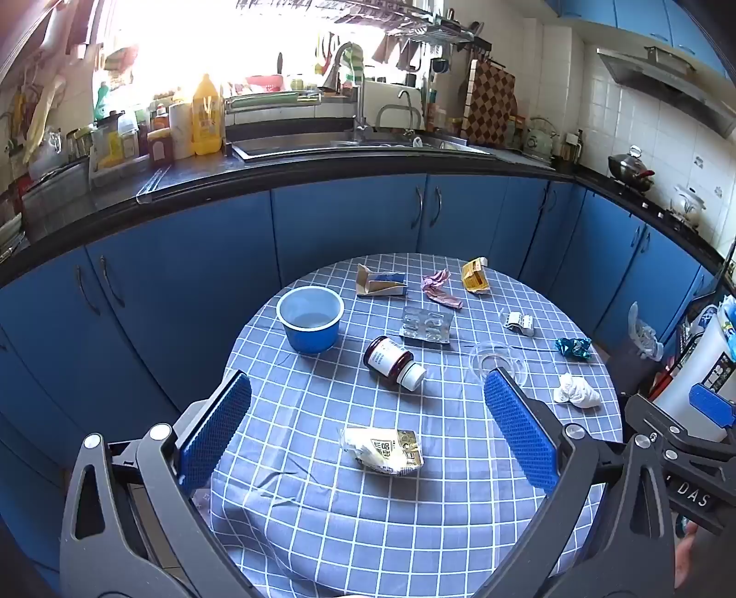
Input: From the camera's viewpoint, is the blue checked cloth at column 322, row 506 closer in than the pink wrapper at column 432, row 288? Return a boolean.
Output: true
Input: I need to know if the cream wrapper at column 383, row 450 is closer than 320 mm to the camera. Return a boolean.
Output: true
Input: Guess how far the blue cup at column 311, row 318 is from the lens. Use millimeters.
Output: Somewhere near 400 mm.
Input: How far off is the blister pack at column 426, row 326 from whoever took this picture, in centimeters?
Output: Approximately 40.6 cm.
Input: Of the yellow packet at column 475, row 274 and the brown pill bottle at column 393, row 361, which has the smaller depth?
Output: The brown pill bottle, I think.
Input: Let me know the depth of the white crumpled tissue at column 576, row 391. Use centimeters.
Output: The white crumpled tissue at column 576, row 391 sits about 29.1 cm away.
